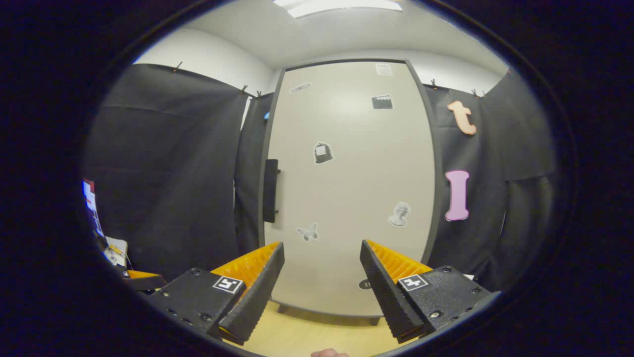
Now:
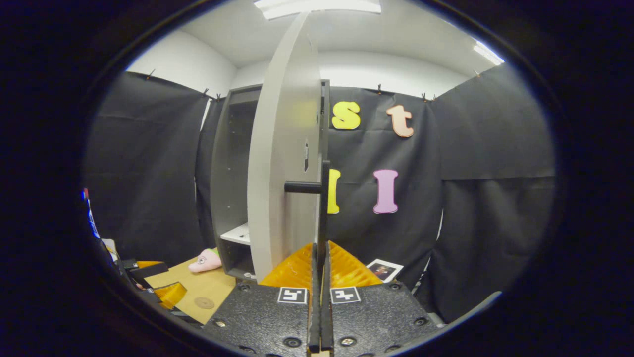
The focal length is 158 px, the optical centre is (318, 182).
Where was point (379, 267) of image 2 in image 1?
hidden
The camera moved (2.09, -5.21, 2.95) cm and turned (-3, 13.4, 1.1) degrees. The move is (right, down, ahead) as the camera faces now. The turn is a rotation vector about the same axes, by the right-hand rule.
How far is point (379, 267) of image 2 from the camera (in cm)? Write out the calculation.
In image 1: hidden, so can't triangulate
Estimated depth ≈ 62.6 cm
